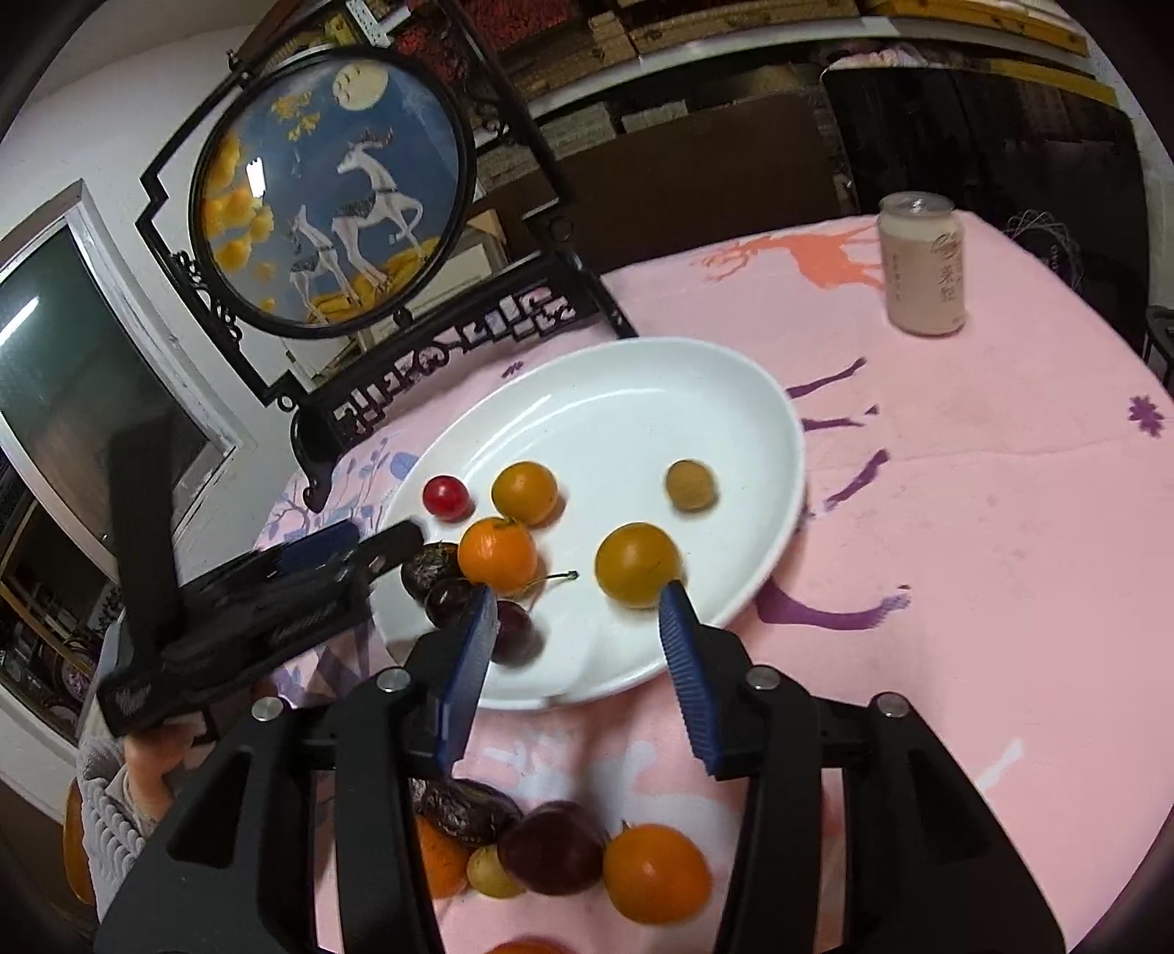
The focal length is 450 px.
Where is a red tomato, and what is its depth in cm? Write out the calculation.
Position in the image: (446, 496)
Endpoints: (428, 511), (466, 487)
Size in the image = √((466 − 428)² + (511 − 487)²) = 45 px
Actual size ≈ 2.9 cm
Depth = focal length × actual size / size in the image = 450 × 2.9 / 45 = 29.0 cm
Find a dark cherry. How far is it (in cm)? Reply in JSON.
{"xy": [513, 632], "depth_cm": 19.6}
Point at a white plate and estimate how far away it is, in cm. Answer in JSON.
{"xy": [629, 390], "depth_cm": 30.8}
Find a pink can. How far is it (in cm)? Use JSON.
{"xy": [922, 266], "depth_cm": 19.9}
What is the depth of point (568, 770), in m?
0.160
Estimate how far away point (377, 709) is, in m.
0.067
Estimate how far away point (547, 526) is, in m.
0.260
